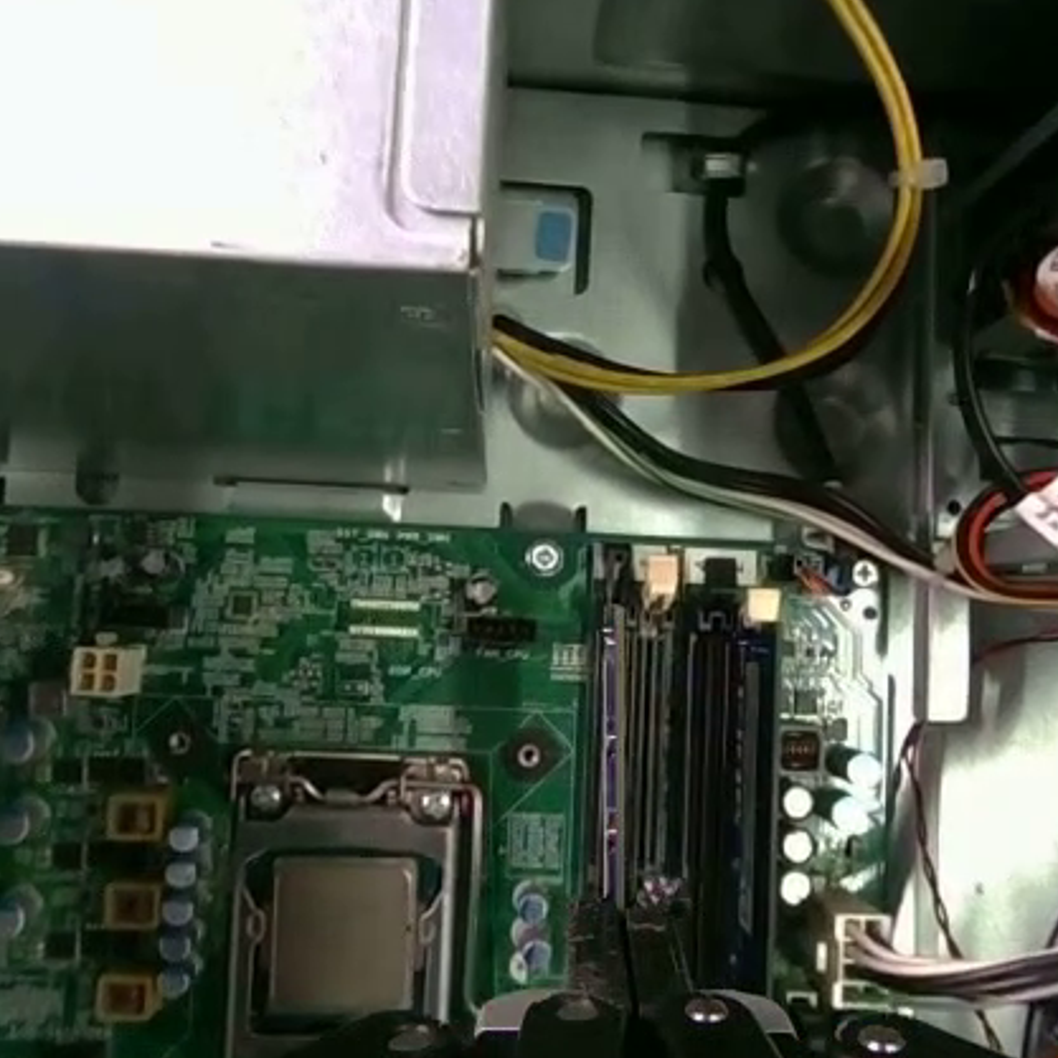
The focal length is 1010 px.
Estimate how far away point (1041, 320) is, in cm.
18.7
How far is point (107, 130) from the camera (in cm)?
8.2
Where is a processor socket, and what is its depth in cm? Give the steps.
Pixel: (338, 934)
Opposite edges: (238, 908), (476, 914)
Span in the image = √((476 − 238)² + (914 − 908)²) = 238 px
True span ≈ 5.0 cm
Distance from the camera = focal length × true span / span in the image = 1010 × 5.0 / 238 = 21.2 cm
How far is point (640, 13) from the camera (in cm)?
21.1
